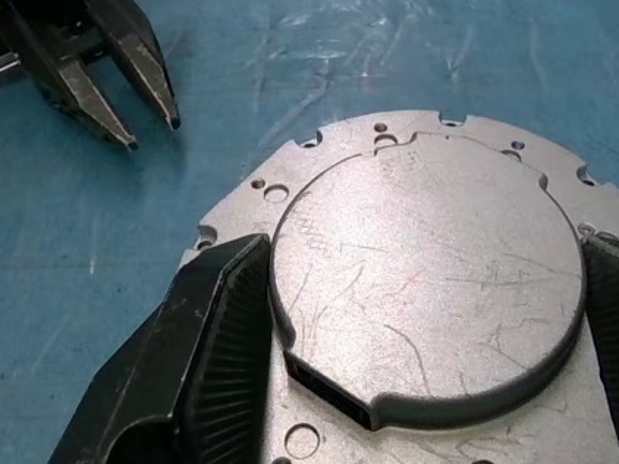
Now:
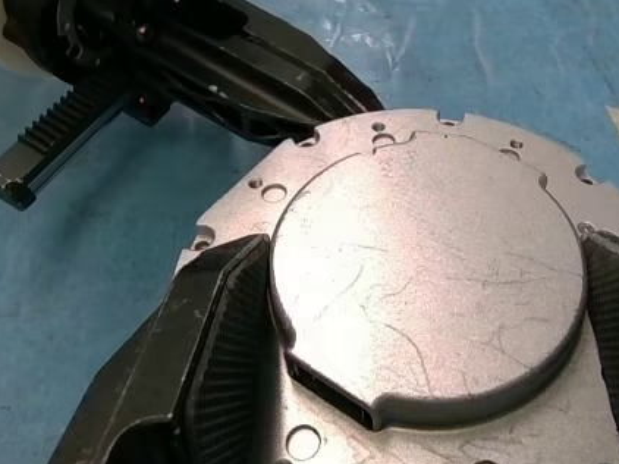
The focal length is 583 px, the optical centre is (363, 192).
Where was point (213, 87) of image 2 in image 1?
moved
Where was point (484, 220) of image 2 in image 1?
moved
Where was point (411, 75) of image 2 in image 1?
[469, 80]
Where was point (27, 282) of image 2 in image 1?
[100, 239]
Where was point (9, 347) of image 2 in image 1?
[83, 297]
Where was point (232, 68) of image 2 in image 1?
moved
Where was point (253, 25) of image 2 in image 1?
moved
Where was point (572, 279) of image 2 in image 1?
moved
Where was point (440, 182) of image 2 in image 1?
moved
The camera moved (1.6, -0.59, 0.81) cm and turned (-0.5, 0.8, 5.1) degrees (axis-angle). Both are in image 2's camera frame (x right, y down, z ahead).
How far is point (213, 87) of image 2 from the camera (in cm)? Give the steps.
Same point in image 1: it moved, so can't triangulate
Depth by eye ≈ 14.5 cm
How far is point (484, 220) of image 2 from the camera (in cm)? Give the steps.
Same point in image 1: it moved, so can't triangulate
Depth by eye ≈ 10.4 cm
